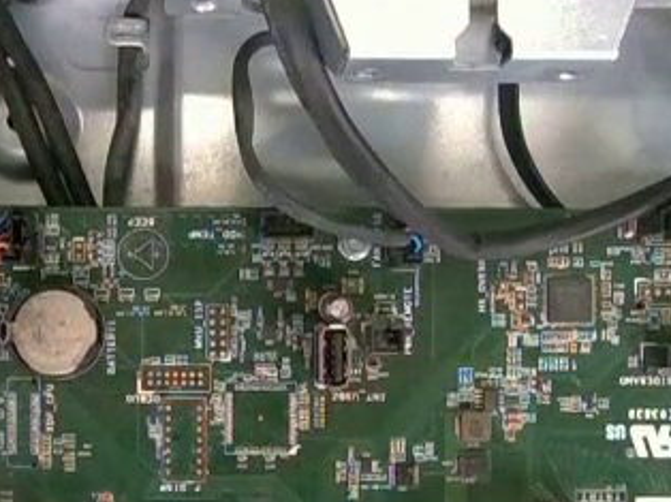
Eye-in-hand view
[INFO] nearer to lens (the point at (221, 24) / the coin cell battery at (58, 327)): coin cell battery at (58, 327)
